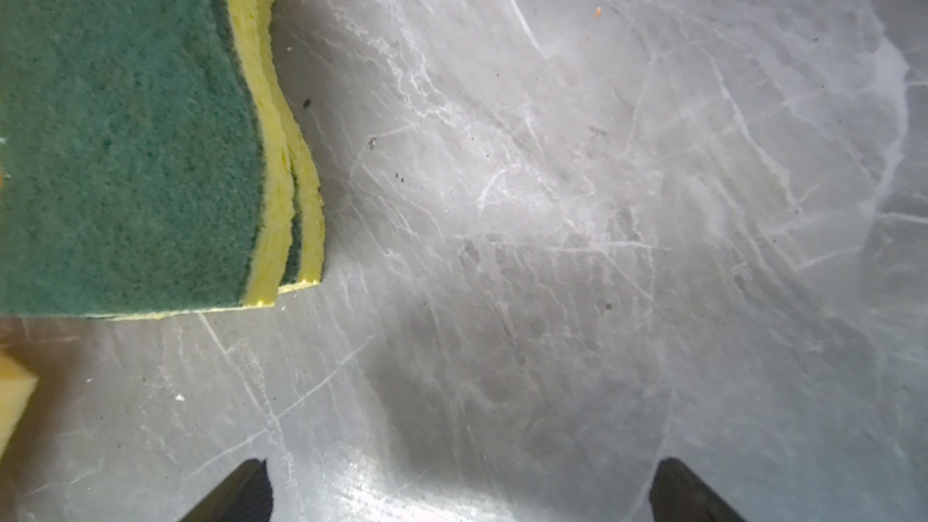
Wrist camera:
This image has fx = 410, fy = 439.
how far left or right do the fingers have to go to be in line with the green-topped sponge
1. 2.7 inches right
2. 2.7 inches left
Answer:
2
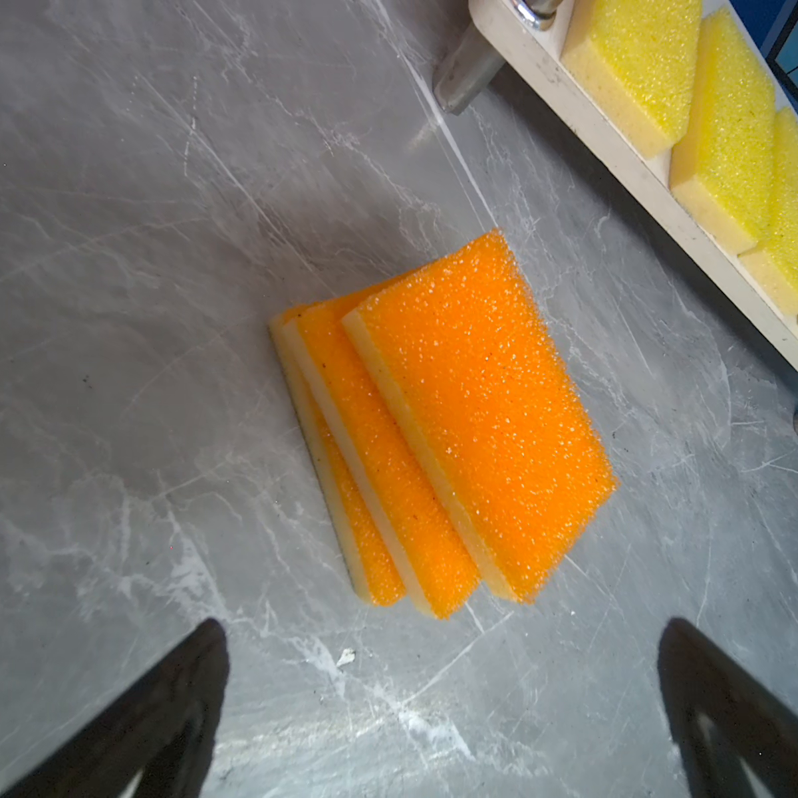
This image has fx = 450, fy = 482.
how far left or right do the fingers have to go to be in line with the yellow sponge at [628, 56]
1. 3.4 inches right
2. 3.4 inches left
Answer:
1
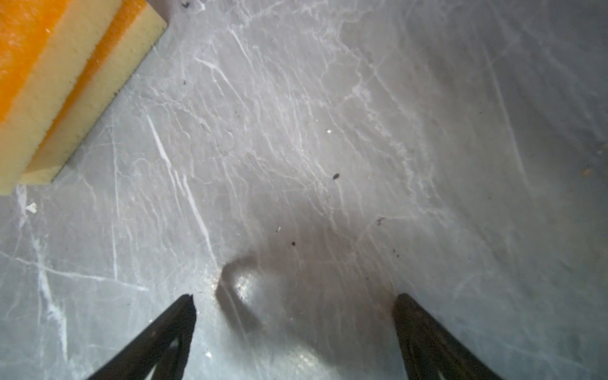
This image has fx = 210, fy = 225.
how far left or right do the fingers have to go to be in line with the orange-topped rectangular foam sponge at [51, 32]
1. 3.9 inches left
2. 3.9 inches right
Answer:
1
